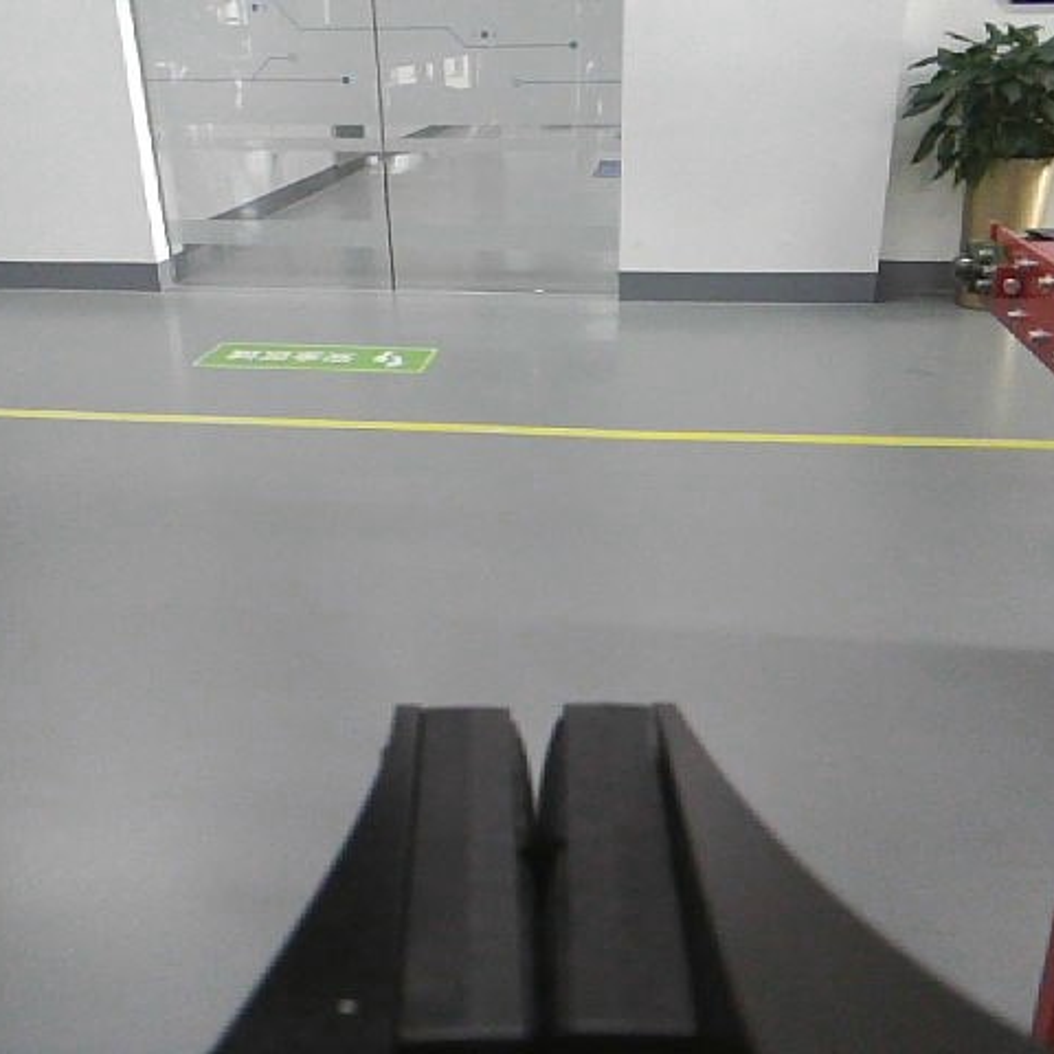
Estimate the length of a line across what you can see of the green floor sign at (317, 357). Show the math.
Actual size ≈ 72.2 cm
Endpoints: (205, 355), (431, 360)
Size in pixels = √((431 - 205)² + (360 - 355)²) = 226 px
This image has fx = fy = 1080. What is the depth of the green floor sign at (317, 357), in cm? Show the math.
Depth = focal length · actual size / size in pixels = 1080 · 72.2 / 226 = 345.0 cm
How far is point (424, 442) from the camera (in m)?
2.72
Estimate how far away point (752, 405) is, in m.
2.92
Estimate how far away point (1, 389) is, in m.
3.14
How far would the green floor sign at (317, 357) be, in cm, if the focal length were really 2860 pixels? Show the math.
Depth = focal length · actual size / size in pixels = 2860 · 72.2 / 226 = 913.7 cm
